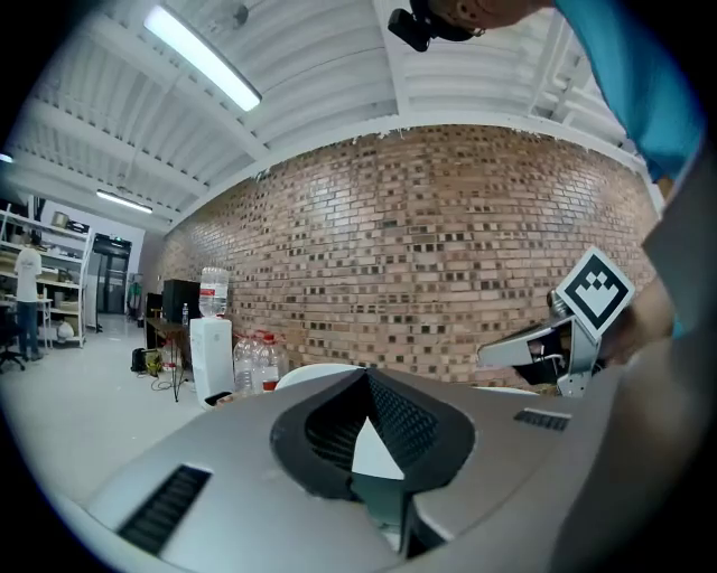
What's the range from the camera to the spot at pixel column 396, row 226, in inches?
~41.5 inches

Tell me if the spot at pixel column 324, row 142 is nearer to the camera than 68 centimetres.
No

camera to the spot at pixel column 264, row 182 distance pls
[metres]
~1.494 metres

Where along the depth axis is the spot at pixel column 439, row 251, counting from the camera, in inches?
~37.8 inches

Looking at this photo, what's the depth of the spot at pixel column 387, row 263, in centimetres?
~104.3 centimetres

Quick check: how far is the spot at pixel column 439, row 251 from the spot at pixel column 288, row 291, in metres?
~1.098 metres

